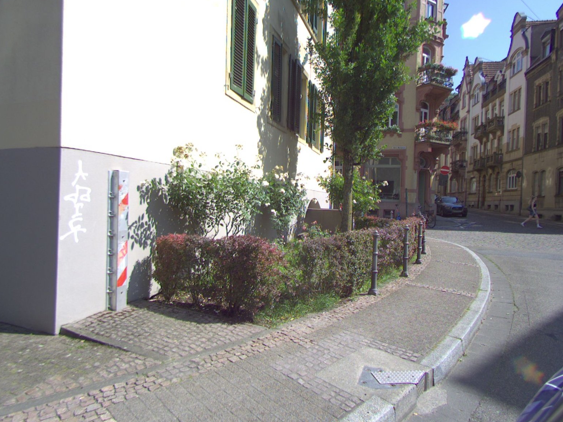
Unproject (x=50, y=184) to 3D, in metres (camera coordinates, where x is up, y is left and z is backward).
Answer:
(0.25, 2.21, -3.34)

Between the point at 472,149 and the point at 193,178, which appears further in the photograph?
the point at 472,149

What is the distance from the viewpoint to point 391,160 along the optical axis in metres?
23.4

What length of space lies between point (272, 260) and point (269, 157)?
250 cm

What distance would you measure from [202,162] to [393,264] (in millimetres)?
3913

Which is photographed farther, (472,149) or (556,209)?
(472,149)

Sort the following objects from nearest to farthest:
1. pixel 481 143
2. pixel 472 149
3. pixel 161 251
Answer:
pixel 161 251 → pixel 481 143 → pixel 472 149

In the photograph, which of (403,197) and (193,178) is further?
(403,197)

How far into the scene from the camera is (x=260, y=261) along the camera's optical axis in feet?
22.3

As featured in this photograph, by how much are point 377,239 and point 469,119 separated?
45935 mm

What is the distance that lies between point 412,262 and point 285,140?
4.15m

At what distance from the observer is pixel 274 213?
7511 millimetres

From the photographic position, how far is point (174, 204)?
16.1 ft

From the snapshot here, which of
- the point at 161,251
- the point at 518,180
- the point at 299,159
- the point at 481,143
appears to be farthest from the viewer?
the point at 481,143

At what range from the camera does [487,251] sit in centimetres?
1122

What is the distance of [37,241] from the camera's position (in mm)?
3384

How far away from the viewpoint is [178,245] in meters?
4.14

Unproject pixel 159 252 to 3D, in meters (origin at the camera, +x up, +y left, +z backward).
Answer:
(-0.47, 1.47, -4.24)

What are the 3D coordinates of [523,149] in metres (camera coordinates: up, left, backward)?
(5.05, -20.69, -31.31)

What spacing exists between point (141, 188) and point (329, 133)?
5.70m

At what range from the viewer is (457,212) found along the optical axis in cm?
2806

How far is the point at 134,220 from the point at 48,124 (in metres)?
1.33

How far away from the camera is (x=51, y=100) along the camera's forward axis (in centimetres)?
332
